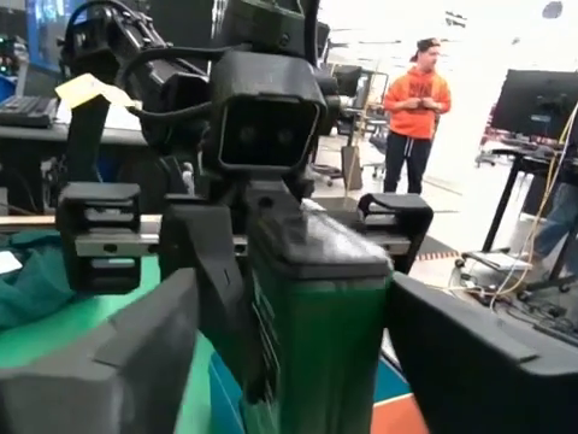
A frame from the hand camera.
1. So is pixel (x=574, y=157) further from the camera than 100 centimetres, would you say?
Yes.
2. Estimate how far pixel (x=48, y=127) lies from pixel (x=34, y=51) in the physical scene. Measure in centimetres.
58.2 centimetres.
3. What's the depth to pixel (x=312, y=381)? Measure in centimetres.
9.9 centimetres.
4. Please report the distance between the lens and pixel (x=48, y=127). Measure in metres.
0.947 metres.
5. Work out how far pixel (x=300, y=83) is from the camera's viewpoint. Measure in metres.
0.178 metres.
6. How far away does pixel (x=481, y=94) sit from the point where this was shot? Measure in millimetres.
5054 millimetres.
